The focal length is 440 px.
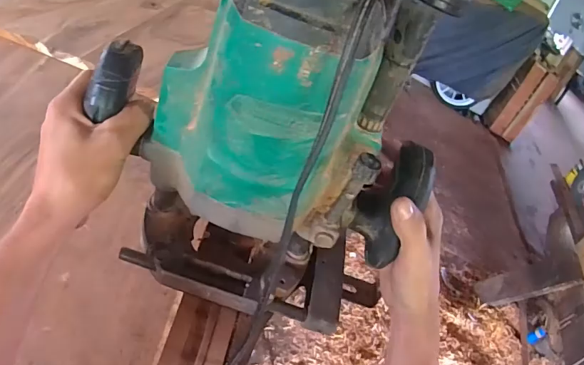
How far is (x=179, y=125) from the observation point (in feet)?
0.984

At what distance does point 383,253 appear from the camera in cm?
34.5

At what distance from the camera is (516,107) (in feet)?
13.916

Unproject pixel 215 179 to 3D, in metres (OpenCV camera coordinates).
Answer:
(-0.051, -0.002, 0.287)

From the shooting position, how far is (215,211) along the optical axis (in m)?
0.303

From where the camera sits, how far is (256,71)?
238mm

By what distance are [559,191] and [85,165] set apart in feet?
7.991

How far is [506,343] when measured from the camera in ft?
6.883

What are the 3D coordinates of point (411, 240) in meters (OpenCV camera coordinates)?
(0.091, 0.039, 0.319)

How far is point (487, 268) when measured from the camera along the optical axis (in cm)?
262.9

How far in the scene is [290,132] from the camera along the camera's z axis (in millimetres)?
259

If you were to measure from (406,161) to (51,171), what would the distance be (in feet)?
0.868

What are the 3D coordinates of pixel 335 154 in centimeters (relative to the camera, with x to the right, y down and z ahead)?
(3.0, -1.9, 29.7)

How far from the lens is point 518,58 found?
390.4 cm
